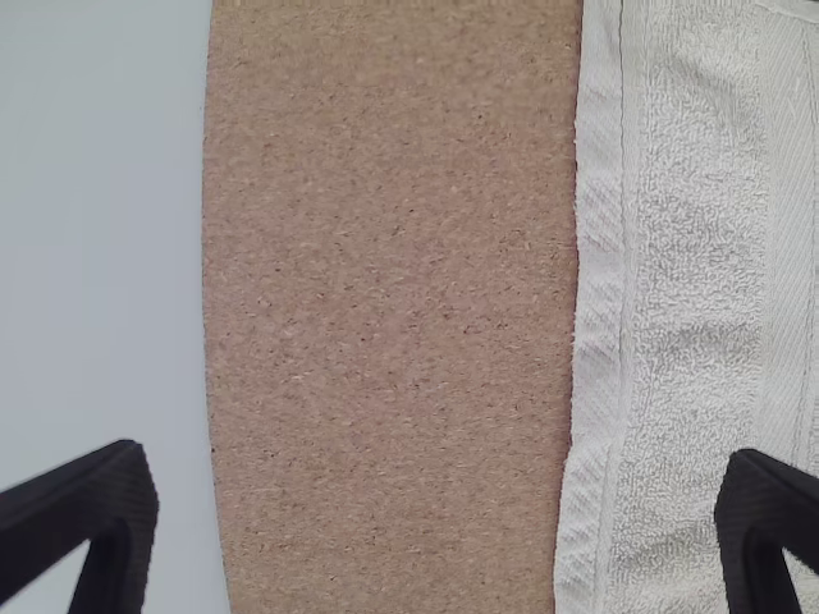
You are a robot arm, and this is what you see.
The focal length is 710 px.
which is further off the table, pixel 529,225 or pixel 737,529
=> pixel 737,529
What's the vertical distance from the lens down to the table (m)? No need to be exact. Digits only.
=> 0.20
